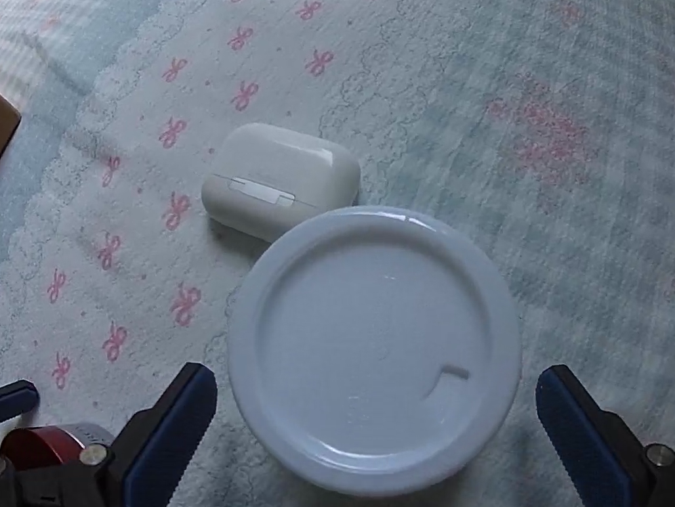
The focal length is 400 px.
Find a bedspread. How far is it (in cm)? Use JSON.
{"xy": [570, 71], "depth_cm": 16.8}
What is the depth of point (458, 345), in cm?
8.7
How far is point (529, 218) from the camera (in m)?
0.147
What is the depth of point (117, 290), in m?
0.144
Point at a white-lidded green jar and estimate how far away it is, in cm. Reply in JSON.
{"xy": [374, 360], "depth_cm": 8.8}
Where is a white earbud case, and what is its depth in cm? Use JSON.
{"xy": [281, 181], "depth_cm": 13.6}
